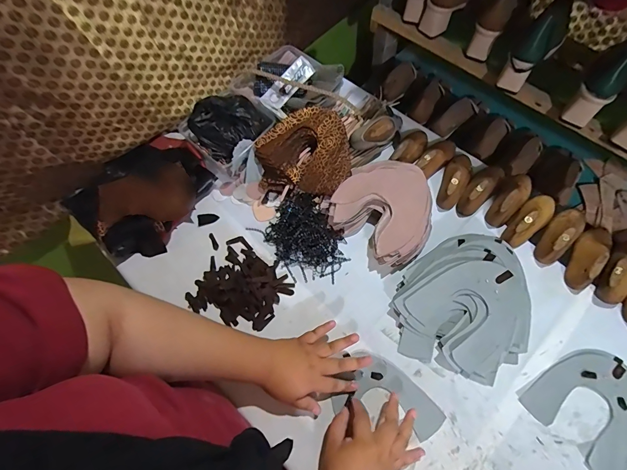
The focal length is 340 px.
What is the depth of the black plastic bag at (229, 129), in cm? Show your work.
Edge pixels: (199, 145), (250, 100)
True size ≈ 14.1 cm
Apparent size = √((250 − 199)² + (145 − 100)²) = 68 px
Depth = focal length × true size ÷ apparent size = 340 × 14.1 ÷ 68 = 70.5 cm
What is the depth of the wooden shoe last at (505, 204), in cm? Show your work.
Edge pixels: (529, 177), (486, 223)
True size ≈ 12.5 cm
Apparent size = √((529 − 486)² + (223 − 177)²) = 63 px
Depth = focal length × true size ÷ apparent size = 340 × 12.5 ÷ 63 = 67.5 cm
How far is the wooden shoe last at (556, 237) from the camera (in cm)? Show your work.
Edge pixels: (579, 210), (537, 262)
True size ≈ 12.5 cm
Apparent size = √((579 − 537)² + (262 − 210)²) = 67 px
Depth = focal length × true size ÷ apparent size = 340 × 12.5 ÷ 67 = 63.4 cm
